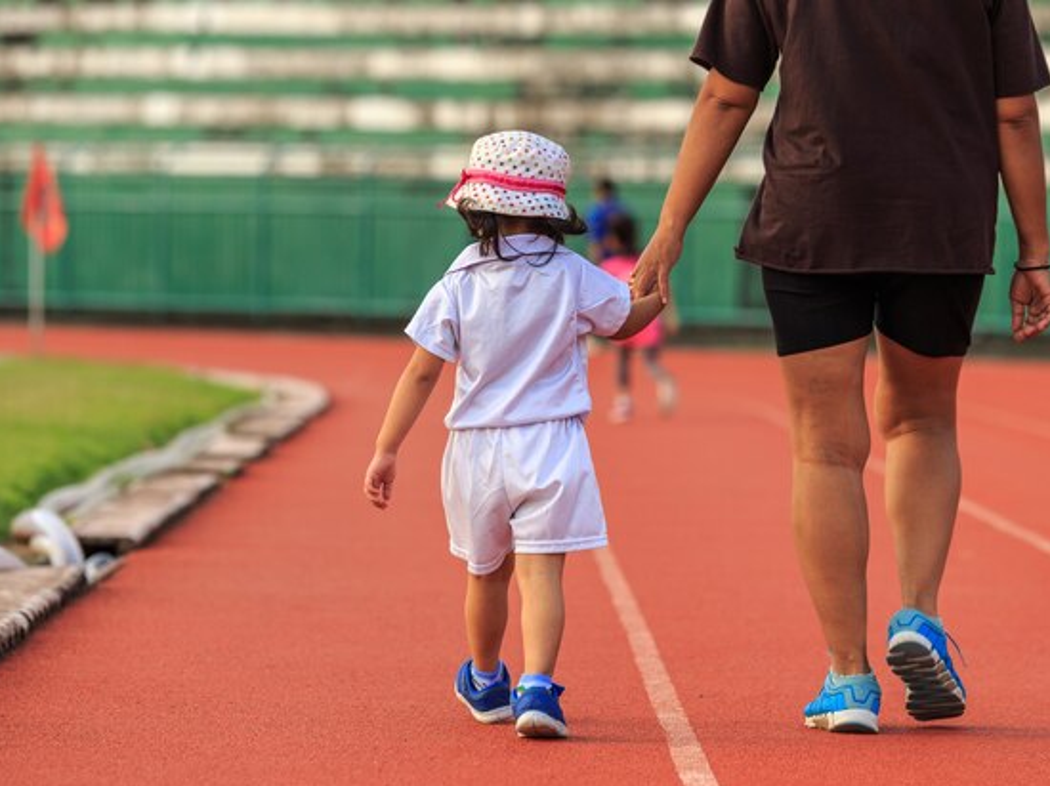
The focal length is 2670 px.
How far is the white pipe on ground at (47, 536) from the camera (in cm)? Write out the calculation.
Endpoints: (18, 514), (84, 564)
Real span ≈ 33.5 cm
Span in the image = sqrt((84 - 18)^2 + (564 - 514)^2) = 83 px
Depth = focal length * real span / span in the image = 2670 * 33.5 / 83 = 1077.7 cm
